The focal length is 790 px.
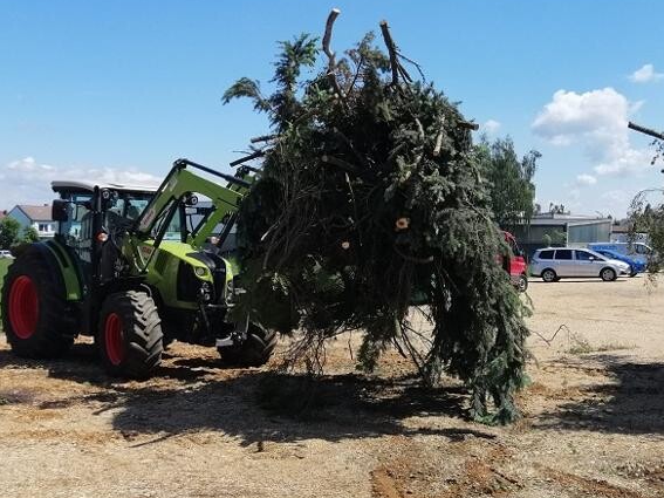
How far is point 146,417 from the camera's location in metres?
8.16

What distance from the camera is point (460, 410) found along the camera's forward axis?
8240mm

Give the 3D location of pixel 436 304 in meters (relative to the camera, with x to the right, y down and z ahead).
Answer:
(1.10, 0.58, 8.25)

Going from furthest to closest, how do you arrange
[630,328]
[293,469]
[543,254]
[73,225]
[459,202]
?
[543,254]
[630,328]
[73,225]
[459,202]
[293,469]

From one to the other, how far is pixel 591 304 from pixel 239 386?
619 inches

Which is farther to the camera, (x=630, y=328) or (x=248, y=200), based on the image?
(x=630, y=328)

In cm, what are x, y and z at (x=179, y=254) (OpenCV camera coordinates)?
(-198, 8, 1044)

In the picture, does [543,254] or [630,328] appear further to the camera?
[543,254]

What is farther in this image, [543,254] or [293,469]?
[543,254]

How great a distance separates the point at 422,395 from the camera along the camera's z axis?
9011 millimetres

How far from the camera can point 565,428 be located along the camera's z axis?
7529mm

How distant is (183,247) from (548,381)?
5.14 m

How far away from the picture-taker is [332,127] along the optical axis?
8.17 meters

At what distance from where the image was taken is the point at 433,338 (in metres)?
8.43

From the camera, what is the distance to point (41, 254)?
12011 millimetres

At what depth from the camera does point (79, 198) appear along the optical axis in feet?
38.4

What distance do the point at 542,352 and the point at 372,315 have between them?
536cm

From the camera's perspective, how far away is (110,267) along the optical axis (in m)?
11.0

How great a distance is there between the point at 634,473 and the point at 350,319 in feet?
11.6

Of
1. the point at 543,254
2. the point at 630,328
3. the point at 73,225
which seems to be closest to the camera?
the point at 73,225

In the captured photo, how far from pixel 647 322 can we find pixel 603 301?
6.58 metres

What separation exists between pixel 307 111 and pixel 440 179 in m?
1.57

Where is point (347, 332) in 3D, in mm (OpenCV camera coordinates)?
(179, 963, 9113)
